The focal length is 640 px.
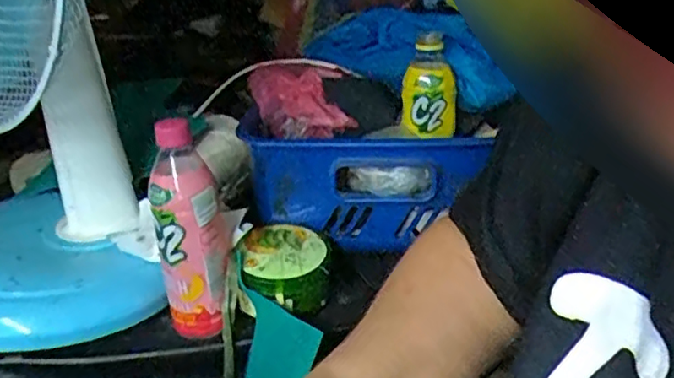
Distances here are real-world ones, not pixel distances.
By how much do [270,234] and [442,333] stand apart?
0.337 m

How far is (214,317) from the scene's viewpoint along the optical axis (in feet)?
1.986

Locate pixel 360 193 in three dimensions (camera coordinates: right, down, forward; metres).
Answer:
(0.024, 0.005, 0.655)

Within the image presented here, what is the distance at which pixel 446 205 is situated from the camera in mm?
666

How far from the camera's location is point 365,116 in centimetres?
71.1

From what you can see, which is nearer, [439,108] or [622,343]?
[622,343]

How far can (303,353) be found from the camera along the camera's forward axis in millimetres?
575

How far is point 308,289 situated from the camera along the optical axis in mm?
624

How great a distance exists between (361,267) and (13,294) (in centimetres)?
34.1

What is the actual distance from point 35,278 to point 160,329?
128 mm

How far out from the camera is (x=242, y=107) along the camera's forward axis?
828mm

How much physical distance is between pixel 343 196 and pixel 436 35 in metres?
0.202

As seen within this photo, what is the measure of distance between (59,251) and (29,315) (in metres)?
0.095

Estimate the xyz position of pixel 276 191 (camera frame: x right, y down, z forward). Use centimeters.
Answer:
(-6.3, 0.2, 66.7)

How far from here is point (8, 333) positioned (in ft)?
1.903

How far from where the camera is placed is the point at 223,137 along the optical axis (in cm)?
77.7

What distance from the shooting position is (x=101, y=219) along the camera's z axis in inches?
30.75

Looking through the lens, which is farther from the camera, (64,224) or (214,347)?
(64,224)

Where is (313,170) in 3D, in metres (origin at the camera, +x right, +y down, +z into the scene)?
(-0.024, -0.020, 0.657)

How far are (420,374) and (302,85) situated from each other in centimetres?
45.4

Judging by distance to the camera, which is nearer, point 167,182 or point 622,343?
point 622,343

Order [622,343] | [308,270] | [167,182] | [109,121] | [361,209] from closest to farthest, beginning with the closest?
[622,343] → [167,182] → [308,270] → [361,209] → [109,121]

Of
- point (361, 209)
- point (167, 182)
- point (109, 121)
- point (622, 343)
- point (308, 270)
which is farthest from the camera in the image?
point (109, 121)
